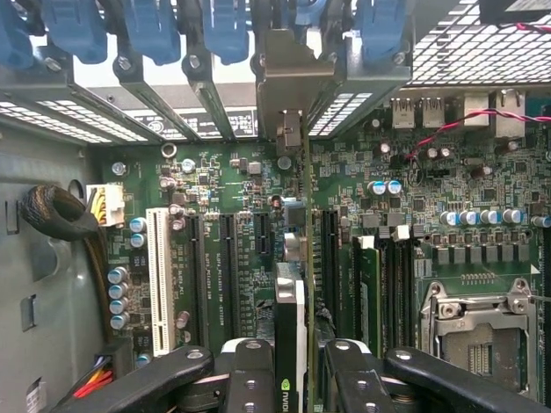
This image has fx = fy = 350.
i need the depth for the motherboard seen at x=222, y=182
21.1 cm
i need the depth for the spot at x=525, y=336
21.9 cm
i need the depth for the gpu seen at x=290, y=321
12.3 cm
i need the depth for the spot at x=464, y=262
21.3 cm
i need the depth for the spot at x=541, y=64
15.7 cm
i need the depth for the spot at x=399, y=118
20.0 cm
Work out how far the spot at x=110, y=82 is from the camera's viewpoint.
10.9 cm
